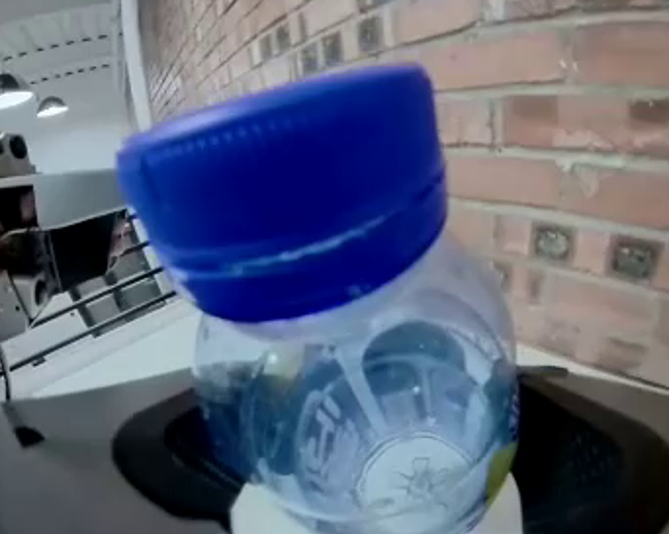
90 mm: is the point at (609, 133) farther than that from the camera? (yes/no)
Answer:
yes
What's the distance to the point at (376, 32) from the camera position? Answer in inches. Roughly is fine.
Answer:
approximately 12 in
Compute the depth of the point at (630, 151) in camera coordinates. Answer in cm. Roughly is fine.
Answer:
approximately 16 cm
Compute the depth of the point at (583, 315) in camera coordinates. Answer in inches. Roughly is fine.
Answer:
approximately 10 in
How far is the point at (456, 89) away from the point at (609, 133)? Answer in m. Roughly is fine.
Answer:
approximately 0.16 m
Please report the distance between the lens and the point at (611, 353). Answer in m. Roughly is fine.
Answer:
approximately 0.24 m
